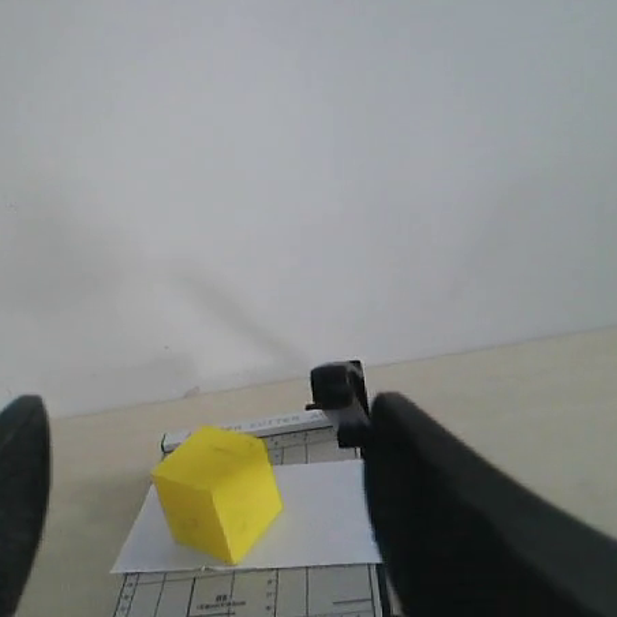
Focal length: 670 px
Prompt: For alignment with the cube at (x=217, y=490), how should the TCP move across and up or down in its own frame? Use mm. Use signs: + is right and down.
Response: +8, +231

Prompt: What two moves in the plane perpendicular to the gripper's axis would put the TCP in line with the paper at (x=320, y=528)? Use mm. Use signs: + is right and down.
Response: +81, +272

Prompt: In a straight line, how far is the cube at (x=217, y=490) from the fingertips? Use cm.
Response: 35

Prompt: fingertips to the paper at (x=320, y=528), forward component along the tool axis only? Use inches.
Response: 11

